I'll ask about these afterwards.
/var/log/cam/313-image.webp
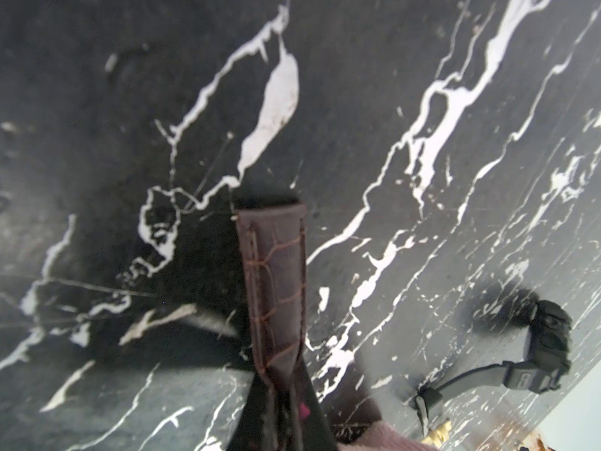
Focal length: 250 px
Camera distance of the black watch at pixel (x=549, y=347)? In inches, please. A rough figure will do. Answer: Close to 8in.
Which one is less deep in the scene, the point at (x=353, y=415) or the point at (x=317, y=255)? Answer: The point at (x=317, y=255).
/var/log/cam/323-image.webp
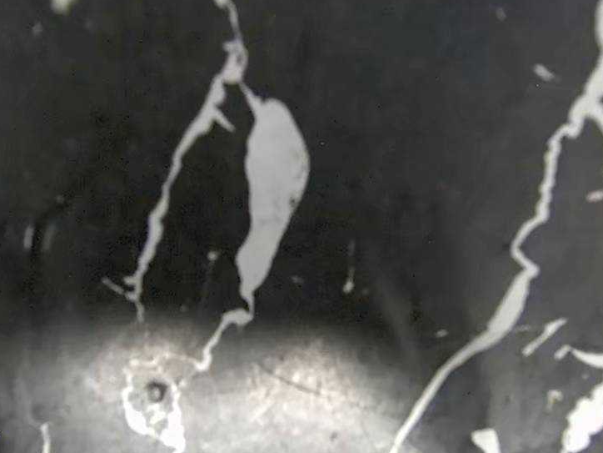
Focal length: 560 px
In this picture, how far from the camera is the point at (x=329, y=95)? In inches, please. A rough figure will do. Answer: 3in from the camera.
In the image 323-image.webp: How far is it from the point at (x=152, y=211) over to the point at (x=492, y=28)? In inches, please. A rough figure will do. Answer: 2in
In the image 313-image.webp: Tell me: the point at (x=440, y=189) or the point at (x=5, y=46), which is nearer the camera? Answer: The point at (x=5, y=46).
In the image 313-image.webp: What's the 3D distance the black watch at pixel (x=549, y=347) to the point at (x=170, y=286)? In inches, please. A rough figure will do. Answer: Looks like 11in.
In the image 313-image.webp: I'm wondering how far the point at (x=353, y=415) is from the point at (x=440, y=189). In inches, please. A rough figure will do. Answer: roughly 5in
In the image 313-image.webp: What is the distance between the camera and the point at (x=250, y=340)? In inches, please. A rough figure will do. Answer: That's 3in.
